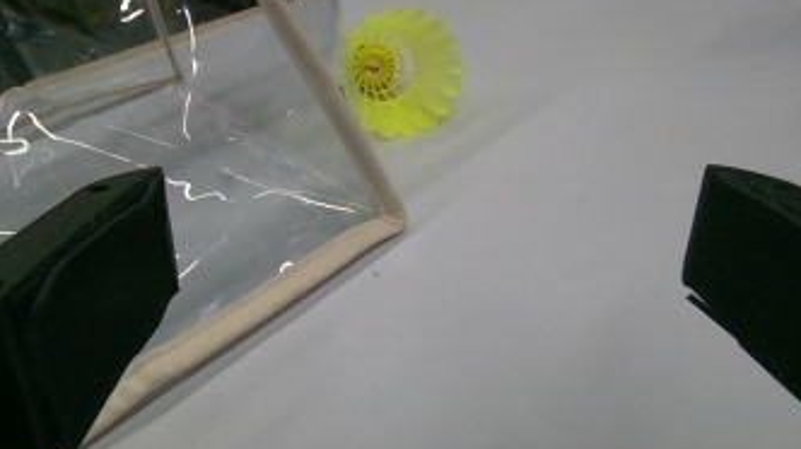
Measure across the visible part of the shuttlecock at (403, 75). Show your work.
Physical span ≈ 6.4 cm
Edges: (382, 11), (421, 130)
Apparent span = √((421 - 382)² + (130 - 11)²) = 125 px
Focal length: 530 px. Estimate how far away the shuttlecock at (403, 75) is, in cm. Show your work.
Depth = focal length · physical span / apparent span = 530 · 6.4 / 125 = 27.1 cm
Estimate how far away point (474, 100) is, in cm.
29.9
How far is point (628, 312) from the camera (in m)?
0.167
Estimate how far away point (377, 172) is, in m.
0.205
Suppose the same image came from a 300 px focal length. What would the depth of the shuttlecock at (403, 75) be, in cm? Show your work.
Depth = focal length · physical span / apparent span = 300 · 6.4 / 125 = 15.4 cm
